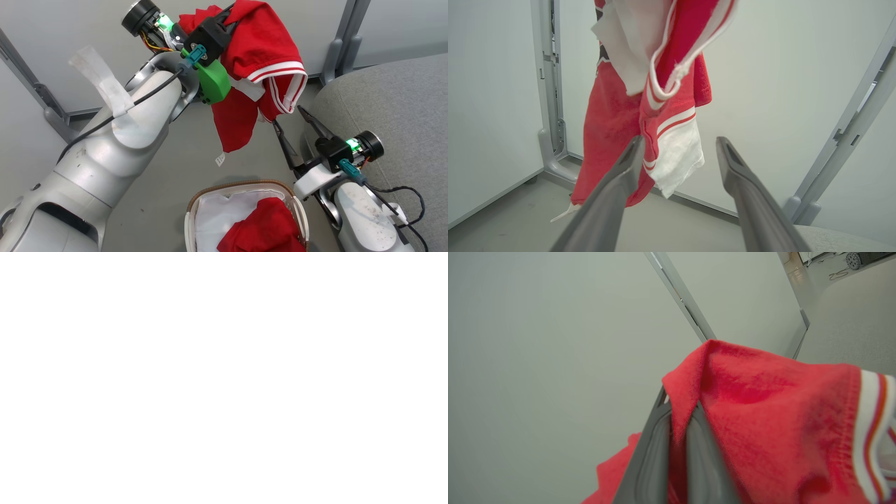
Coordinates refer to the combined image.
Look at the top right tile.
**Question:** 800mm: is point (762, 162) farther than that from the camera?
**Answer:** No.

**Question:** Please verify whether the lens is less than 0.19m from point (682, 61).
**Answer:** Yes.

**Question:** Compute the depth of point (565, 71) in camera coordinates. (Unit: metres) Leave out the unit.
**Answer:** 0.687

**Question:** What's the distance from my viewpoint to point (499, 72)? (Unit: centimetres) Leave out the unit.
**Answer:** 46.9

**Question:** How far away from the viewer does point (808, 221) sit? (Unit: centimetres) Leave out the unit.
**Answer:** 60.1

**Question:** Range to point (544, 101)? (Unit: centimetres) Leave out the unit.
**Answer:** 63.1

